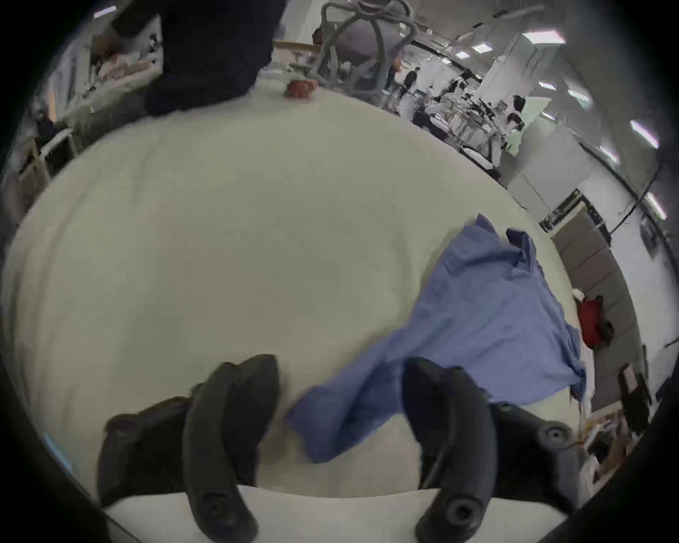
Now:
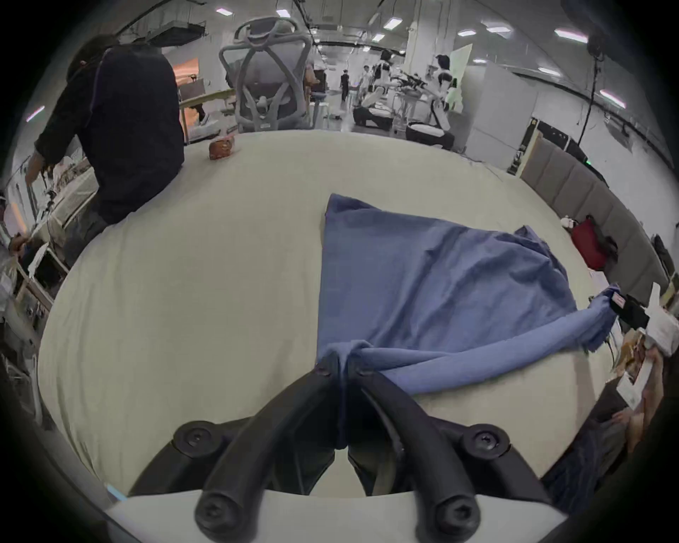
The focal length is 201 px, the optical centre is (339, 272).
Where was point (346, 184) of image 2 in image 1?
[426, 172]
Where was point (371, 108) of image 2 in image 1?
[432, 117]
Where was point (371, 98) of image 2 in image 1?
[435, 108]
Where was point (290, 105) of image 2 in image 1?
[369, 81]
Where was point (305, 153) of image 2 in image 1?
[384, 128]
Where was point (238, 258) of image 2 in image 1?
[319, 190]
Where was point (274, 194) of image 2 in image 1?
[358, 149]
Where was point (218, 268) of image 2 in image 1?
[291, 190]
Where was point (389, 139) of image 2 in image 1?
[455, 152]
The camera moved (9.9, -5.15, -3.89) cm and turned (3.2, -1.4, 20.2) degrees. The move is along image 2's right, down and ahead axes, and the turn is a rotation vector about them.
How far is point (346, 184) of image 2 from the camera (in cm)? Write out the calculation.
Match in image 1: (426, 172)
Lens distortion: too large to triangulate
Depth: about 42.7 cm
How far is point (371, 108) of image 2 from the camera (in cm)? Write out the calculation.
Match in image 1: (432, 117)
Lens distortion: too large to triangulate
Depth: about 240.1 cm
